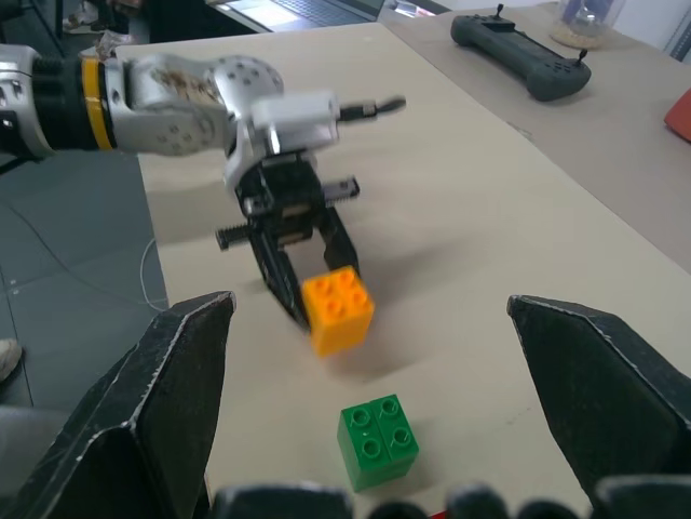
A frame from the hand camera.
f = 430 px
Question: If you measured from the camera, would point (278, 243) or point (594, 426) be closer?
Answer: point (594, 426)

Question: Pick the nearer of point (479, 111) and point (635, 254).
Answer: point (635, 254)

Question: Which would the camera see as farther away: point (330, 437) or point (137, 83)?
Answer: point (137, 83)

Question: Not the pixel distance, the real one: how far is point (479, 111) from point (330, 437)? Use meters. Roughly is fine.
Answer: 0.41

